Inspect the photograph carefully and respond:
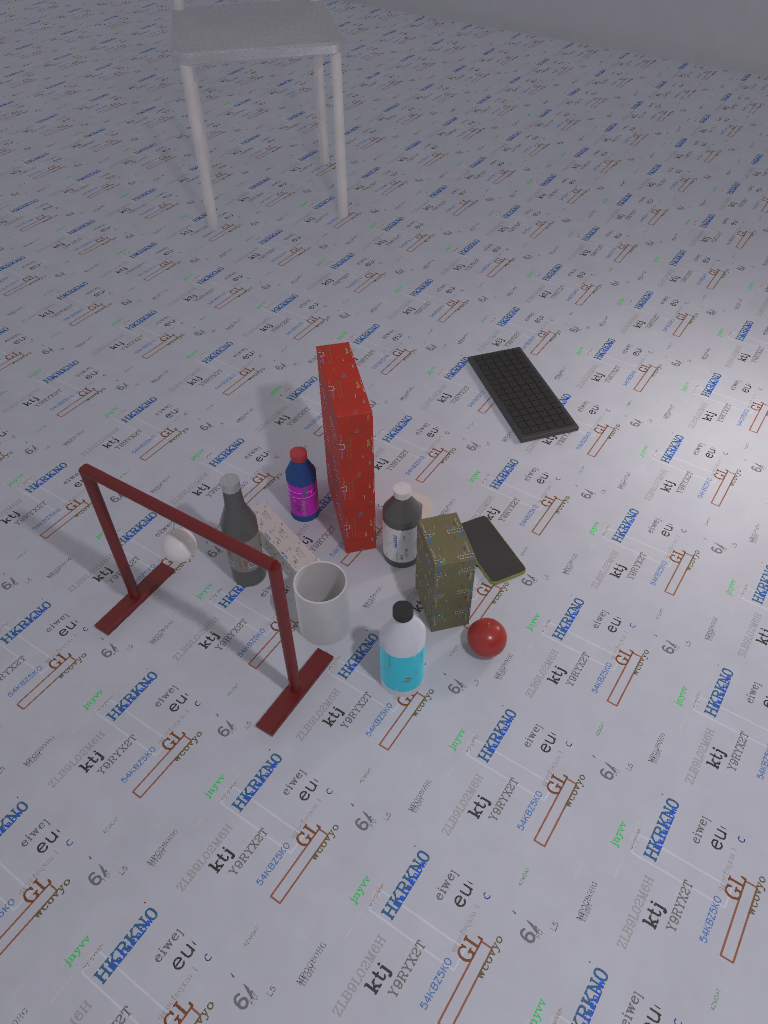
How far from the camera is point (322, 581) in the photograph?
50.49 inches

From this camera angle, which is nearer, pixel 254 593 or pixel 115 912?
pixel 115 912

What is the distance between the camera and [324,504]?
1.494 metres

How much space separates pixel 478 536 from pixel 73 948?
875 millimetres

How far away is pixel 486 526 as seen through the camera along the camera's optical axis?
1.440 metres

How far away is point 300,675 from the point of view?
1.222 meters

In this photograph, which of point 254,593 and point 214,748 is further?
point 254,593

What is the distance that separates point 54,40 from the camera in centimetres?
349.2

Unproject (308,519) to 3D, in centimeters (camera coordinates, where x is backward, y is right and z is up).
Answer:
(-146.0, -14.1, -1.4)

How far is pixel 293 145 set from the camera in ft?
8.745

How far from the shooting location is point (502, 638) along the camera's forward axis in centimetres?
122.3

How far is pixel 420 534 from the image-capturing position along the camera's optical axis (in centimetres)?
122.9

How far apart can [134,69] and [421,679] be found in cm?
309.2

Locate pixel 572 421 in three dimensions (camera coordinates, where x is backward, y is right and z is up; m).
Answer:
(-1.633, 0.394, 0.189)

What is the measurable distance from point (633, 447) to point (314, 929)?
1.080 meters

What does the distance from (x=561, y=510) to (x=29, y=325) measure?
1370 millimetres

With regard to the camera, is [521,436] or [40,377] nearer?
[521,436]
